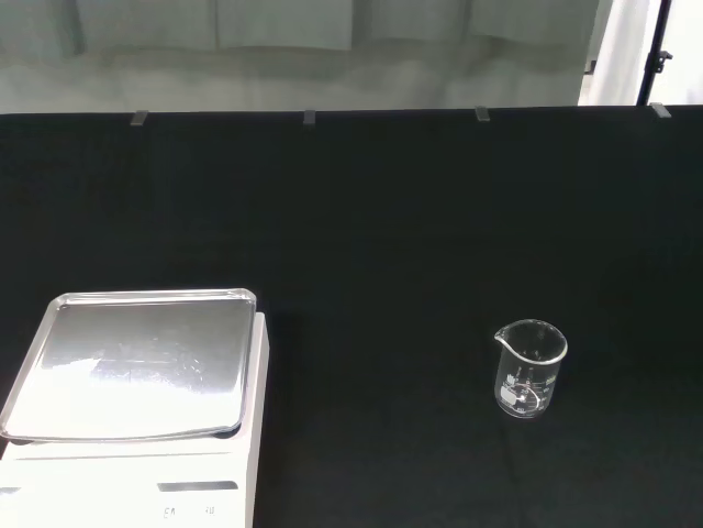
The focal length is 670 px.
Comparing how far the spot at pixel <213, 474> and the spot at pixel <495, 371> are from the camera, the nearer is the spot at pixel <213, 474>.
The photo places the spot at pixel <327, 374> at a depth of 649 millimetres.
Comparing the spot at pixel <23, 497> and the spot at pixel <300, 259>, the smaller distance from the camera belongs to the spot at pixel <23, 497>.
The camera sees the spot at pixel <46, 299> at a depth of 724 millimetres.
The camera sees the spot at pixel <350, 381> at a depth of 643 millimetres.
A string stretched from the spot at pixel <300, 259> to the spot at pixel <23, 497> would measure 382 millimetres.
